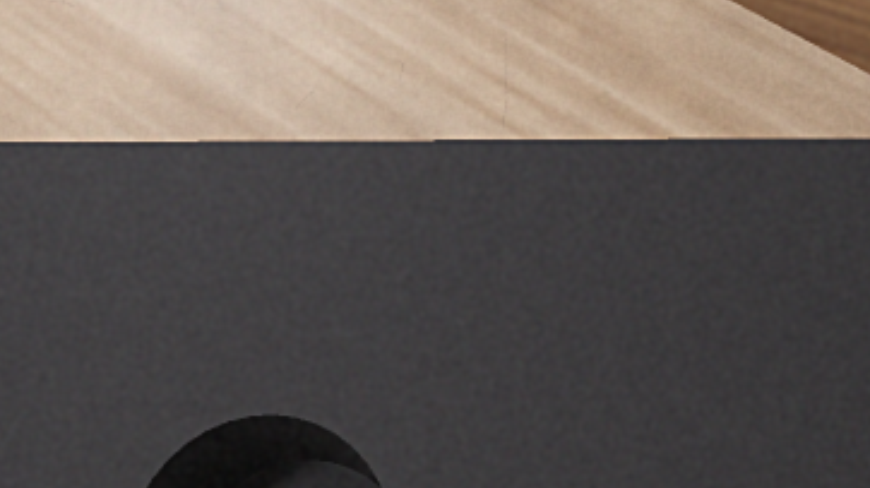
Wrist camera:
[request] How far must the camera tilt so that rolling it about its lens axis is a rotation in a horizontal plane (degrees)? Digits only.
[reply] 23
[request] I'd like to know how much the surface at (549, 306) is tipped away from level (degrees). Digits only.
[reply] 0
